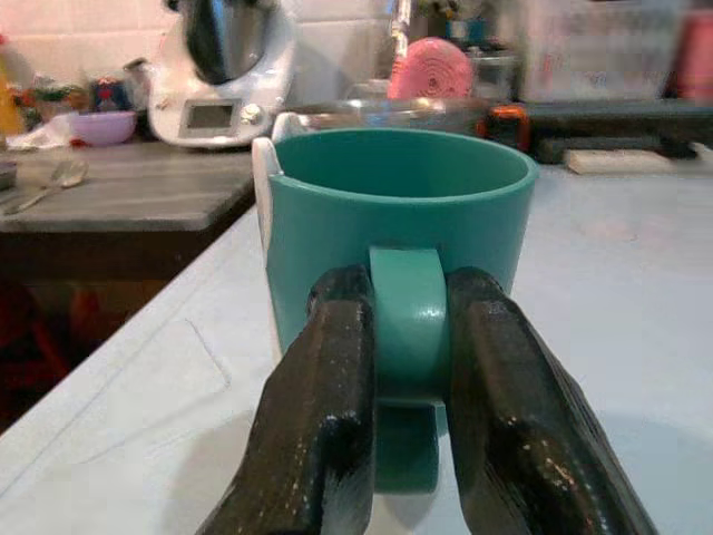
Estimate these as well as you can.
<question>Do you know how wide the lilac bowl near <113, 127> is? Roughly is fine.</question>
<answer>71 mm, roughly.</answer>
